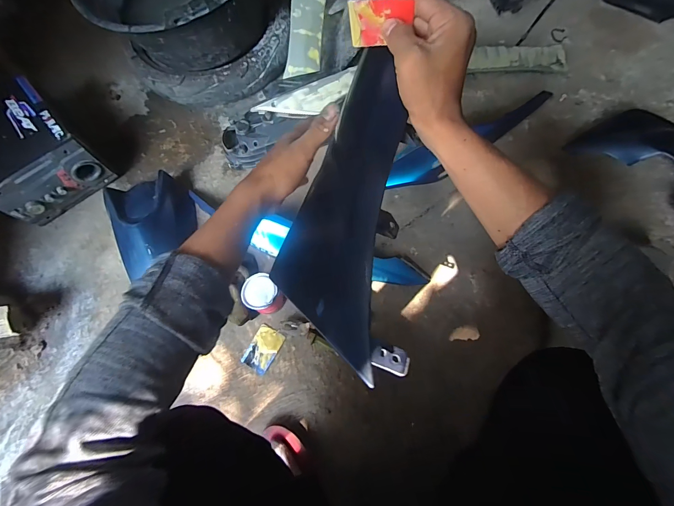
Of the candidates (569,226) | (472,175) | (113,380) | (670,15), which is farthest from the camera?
(670,15)

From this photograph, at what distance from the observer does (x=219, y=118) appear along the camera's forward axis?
88.0 cm

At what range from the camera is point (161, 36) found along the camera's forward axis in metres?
0.69

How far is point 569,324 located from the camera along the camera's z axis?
10.77 inches

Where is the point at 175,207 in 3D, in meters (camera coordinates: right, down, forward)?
(-0.372, -0.104, 0.739)

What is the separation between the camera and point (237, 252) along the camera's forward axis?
31.3 centimetres

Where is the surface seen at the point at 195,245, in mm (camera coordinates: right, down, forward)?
(-127, -7, 288)

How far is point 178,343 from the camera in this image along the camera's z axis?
0.830 ft

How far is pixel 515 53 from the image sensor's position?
836 mm

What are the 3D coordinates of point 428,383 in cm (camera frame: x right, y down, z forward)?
(17.5, 24.9, 61.3)

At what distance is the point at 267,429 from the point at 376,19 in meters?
0.64

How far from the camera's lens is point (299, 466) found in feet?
1.86

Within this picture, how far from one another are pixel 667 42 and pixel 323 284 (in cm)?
122.5

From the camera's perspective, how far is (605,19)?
86.0cm

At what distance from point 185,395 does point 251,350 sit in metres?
0.15

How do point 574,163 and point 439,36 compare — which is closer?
point 439,36

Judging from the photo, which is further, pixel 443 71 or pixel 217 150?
pixel 217 150

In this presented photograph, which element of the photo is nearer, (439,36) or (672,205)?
(439,36)

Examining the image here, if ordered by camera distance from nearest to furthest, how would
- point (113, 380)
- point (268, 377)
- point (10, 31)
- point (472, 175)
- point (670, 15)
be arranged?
1. point (113, 380)
2. point (472, 175)
3. point (268, 377)
4. point (670, 15)
5. point (10, 31)

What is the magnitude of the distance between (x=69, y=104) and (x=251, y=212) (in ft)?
3.05

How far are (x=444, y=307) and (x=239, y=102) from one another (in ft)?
2.52

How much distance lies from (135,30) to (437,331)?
881mm

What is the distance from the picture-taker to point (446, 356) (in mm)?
632
